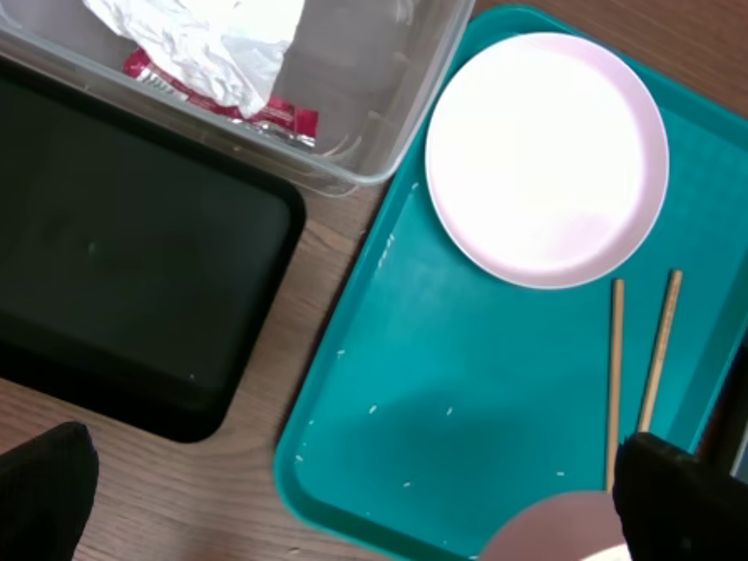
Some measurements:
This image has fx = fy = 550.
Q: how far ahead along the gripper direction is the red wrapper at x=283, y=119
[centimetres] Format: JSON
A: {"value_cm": 28.5}
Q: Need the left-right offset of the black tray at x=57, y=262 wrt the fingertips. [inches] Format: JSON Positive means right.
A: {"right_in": -8.2}
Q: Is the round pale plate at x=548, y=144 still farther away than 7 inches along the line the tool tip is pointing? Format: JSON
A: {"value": true}
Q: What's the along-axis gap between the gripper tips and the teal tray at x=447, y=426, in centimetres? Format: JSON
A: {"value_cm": 24.6}
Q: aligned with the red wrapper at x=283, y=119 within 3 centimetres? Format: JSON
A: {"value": false}
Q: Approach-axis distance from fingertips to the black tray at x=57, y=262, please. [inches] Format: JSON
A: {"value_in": 10.5}
